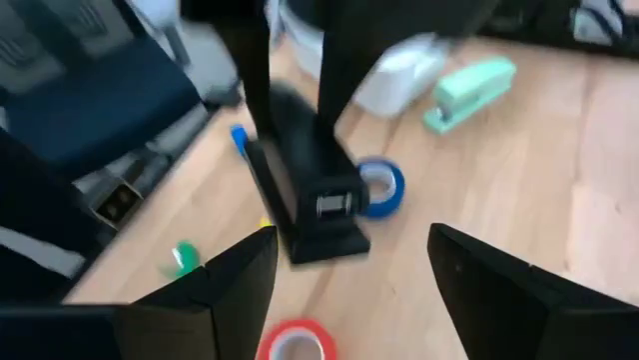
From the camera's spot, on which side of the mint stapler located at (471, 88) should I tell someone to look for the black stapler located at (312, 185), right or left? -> Left.
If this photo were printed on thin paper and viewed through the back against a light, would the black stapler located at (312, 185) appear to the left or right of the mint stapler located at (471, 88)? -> Right.
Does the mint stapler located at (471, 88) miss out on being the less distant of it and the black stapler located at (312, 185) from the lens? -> Yes.
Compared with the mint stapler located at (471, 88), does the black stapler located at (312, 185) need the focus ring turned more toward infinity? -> No.
